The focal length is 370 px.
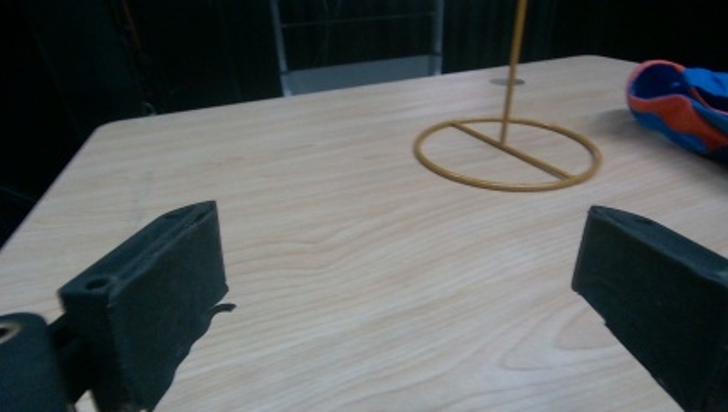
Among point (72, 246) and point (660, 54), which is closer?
point (72, 246)

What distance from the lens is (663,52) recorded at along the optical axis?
4.231 ft

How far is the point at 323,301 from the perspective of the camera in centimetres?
19.5

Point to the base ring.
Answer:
[505, 155]

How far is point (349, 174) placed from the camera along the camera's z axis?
319mm

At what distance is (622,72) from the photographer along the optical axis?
1.851 ft

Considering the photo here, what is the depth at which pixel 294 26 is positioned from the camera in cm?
172.5

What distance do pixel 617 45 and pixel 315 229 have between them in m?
1.62

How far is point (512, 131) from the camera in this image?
0.38 metres

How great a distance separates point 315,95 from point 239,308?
41.2 centimetres

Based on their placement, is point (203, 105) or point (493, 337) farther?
point (203, 105)

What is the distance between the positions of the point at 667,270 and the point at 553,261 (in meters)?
0.15

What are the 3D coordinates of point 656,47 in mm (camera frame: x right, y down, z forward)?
(1036, -564, 1309)

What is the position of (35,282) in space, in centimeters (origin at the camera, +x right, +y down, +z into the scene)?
(-19.6, 4.5, 22.0)

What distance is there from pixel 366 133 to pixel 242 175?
142 mm

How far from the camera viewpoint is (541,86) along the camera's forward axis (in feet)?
1.71

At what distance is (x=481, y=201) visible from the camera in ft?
0.89
